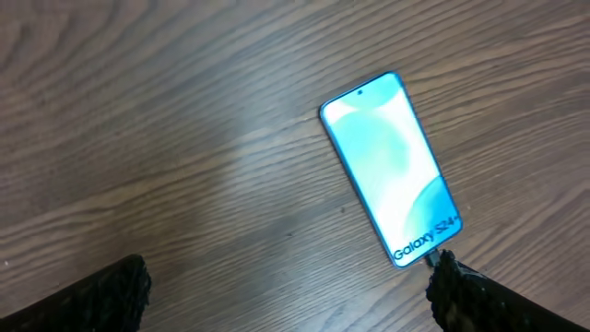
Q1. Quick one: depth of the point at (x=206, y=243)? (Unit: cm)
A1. 22.9

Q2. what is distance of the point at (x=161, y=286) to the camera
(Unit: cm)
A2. 22.4

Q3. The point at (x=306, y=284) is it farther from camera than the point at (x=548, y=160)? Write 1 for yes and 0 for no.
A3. 0

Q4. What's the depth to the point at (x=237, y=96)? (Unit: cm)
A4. 22.7

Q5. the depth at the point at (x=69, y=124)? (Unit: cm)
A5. 20.5

